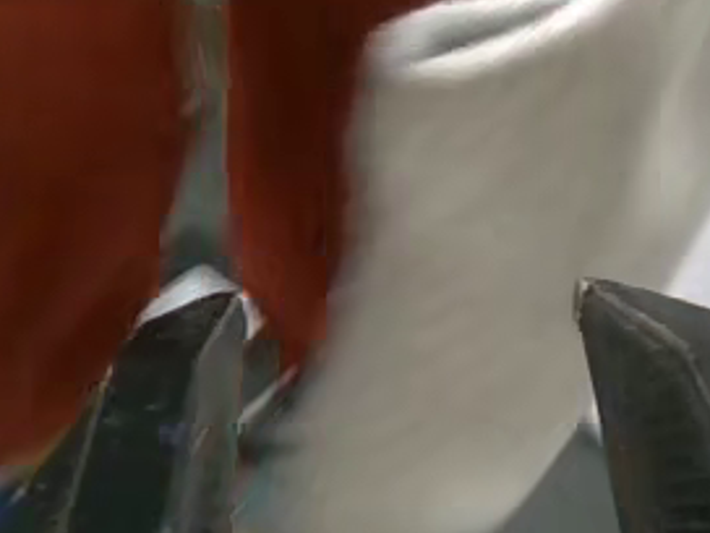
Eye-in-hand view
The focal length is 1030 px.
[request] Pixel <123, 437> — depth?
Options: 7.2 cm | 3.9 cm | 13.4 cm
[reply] 7.2 cm
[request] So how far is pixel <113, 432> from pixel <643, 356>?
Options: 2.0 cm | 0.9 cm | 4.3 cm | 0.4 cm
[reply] 4.3 cm
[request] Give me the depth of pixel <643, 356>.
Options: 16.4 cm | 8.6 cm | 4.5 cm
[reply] 8.6 cm
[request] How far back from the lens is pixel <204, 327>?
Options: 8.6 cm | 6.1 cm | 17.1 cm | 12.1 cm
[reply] 8.6 cm
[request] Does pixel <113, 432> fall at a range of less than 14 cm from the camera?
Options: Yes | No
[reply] Yes
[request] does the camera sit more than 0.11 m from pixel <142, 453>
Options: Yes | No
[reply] No
